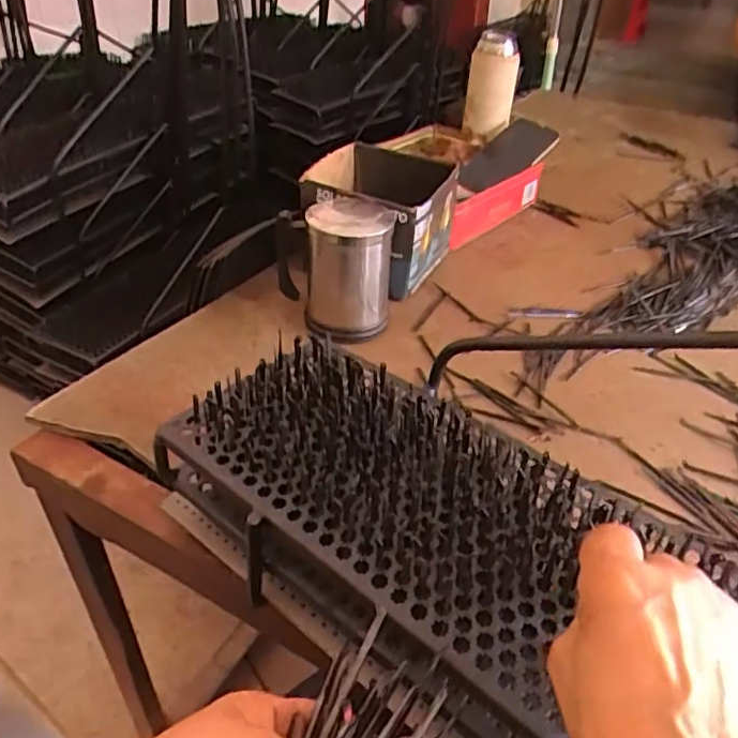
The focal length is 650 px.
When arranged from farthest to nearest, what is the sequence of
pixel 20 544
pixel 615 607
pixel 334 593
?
pixel 20 544, pixel 334 593, pixel 615 607

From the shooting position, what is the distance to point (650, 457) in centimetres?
51.4

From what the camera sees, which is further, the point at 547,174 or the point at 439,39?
the point at 439,39

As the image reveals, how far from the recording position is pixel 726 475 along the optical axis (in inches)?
19.79

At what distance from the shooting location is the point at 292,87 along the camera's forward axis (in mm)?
1463

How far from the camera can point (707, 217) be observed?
84.3 centimetres

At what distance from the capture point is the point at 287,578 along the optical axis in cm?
36.2

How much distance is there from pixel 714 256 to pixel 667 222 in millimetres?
89

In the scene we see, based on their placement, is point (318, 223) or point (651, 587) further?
point (318, 223)

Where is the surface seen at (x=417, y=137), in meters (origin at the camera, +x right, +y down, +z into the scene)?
(0.074, -0.353, 0.991)

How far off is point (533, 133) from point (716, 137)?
444 millimetres

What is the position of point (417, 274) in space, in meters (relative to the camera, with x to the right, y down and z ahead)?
(0.050, -0.098, 0.675)

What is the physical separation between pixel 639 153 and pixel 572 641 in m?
1.01

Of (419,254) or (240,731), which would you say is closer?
(240,731)

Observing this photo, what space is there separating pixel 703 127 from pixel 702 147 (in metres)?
0.08

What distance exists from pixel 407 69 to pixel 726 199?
81.3 centimetres

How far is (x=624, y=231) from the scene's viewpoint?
777 mm

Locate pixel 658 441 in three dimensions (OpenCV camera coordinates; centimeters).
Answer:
(23.6, 6.0, 52.9)

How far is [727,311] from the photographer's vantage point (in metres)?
0.70

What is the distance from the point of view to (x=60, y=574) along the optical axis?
1.18 m

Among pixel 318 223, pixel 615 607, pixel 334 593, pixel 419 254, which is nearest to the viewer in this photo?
pixel 615 607

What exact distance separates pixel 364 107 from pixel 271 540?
3.999ft

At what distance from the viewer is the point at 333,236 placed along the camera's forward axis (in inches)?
21.83
